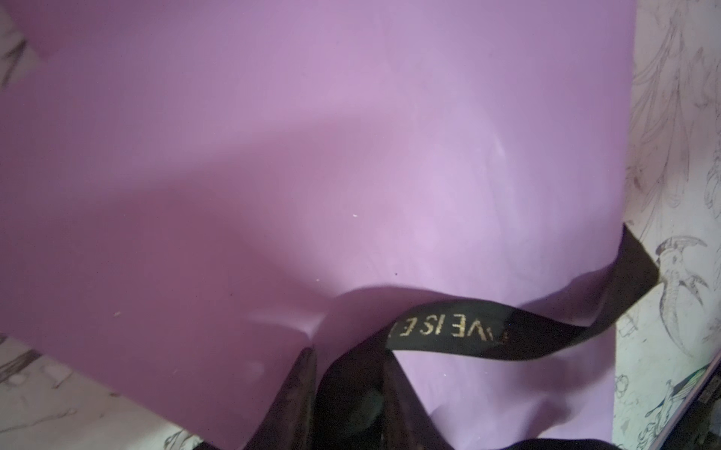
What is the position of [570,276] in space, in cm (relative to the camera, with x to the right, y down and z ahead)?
(10.2, 2.4, 11.4)

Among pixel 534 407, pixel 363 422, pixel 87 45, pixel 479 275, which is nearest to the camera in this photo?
pixel 87 45

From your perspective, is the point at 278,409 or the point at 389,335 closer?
the point at 278,409

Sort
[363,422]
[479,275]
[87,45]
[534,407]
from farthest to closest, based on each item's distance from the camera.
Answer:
[534,407], [479,275], [363,422], [87,45]

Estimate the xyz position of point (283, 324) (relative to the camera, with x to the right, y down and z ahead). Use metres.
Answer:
(-0.022, 0.034, 0.088)

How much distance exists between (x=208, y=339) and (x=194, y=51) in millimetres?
78

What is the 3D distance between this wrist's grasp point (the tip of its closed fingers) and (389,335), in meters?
0.021

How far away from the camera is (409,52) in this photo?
0.076 meters

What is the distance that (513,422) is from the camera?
0.453ft

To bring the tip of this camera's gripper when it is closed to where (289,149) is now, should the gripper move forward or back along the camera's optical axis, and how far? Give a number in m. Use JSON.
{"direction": "back", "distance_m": 0.018}

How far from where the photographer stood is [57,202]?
0.063 metres

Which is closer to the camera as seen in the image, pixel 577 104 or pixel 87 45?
pixel 87 45

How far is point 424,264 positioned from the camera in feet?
0.329

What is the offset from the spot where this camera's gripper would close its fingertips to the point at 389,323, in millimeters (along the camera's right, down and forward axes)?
(18, -12, 8)

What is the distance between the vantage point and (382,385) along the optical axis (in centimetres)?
8.5

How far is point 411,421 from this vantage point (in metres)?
0.061

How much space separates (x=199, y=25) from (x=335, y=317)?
93 millimetres

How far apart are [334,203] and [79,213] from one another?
67 millimetres

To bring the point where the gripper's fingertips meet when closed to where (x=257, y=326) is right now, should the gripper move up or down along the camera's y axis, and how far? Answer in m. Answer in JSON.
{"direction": "up", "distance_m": 0.017}

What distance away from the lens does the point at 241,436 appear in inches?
3.44

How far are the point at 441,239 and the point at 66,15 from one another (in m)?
0.123

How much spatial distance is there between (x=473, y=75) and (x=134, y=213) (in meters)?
0.107

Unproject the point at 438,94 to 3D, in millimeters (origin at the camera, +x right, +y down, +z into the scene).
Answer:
(29, -37, 80)

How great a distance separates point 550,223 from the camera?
0.337ft

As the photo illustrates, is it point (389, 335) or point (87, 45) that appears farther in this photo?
point (389, 335)

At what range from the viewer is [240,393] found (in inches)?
3.37

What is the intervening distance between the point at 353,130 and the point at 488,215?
0.060 metres
